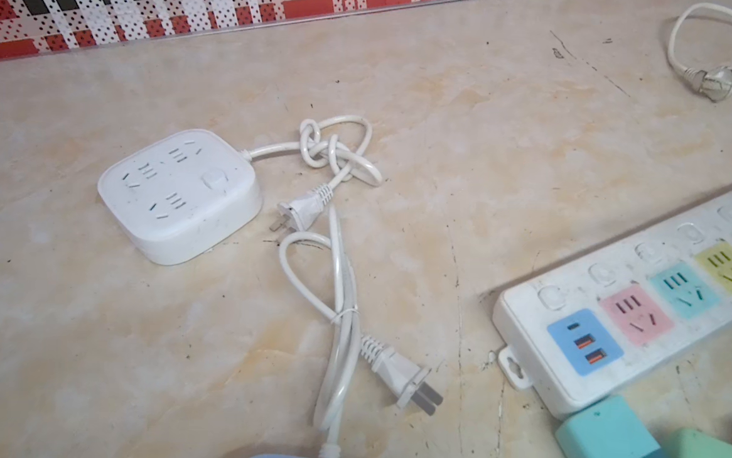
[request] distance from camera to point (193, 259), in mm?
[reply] 327 mm
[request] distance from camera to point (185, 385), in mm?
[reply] 265 mm
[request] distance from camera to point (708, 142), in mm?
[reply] 403 mm
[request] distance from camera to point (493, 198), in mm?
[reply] 359 mm
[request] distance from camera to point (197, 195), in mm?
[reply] 325 mm
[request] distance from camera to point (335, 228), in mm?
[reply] 284 mm
